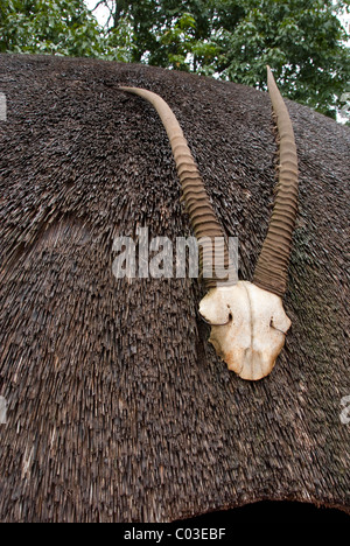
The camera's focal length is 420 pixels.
A straight line from point 67,282 to the ridged horn @ 281,204 would be 20.4 inches long.
Relative to the camera, the ridged horn @ 281,204 sits at a depth of 38.7 inches.
By my estimate, point 154,432 is 32.9 inches from the camera.
The direct distance between the skull forehead bone @ 246,327 and the antelope skull @ 242,300 works out to 2.3 inches.
Looking through the camera, the skull forehead bone is about 35.5 inches away.
From the viewpoint of this photo, the antelope skull @ 242,300 is 36.3 inches away.
Along the camera's viewing axis, point 149,210 is 41.0 inches out.
Relative to the camera, point 336,330 sits at a depth of 40.2 inches.
